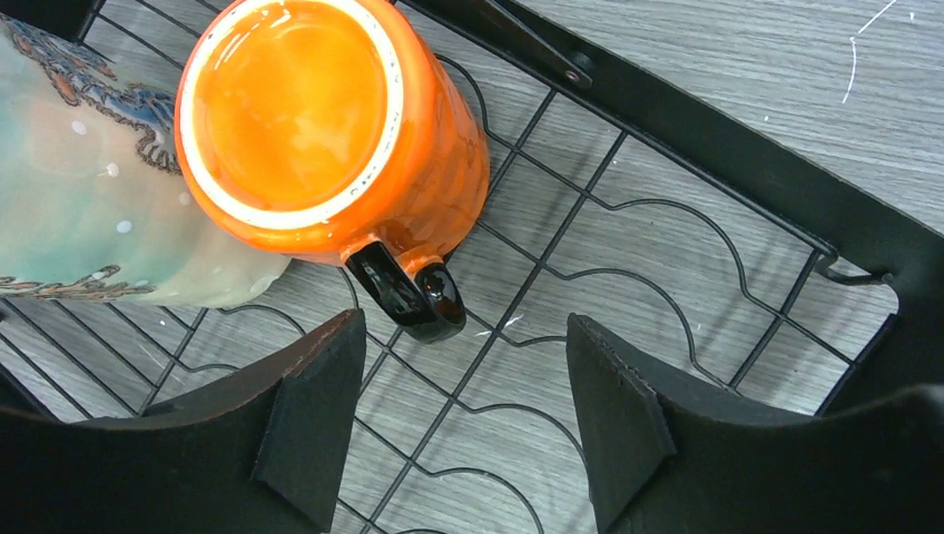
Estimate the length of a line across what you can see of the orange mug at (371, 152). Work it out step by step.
Real span ≈ 11.2 cm
Endpoints: (193, 52), (479, 214)
Span in pixels = sqrt((479 - 193)^2 + (214 - 52)^2) = 329 px
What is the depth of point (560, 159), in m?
0.225
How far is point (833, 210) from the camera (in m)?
0.161
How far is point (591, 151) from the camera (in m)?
0.224
